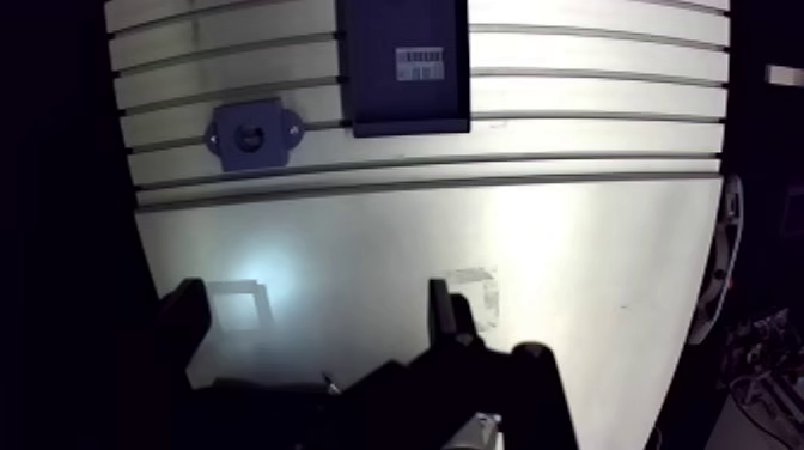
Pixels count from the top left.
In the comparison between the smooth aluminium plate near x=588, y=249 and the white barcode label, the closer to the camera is the white barcode label.
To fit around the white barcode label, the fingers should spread 5.0 cm.
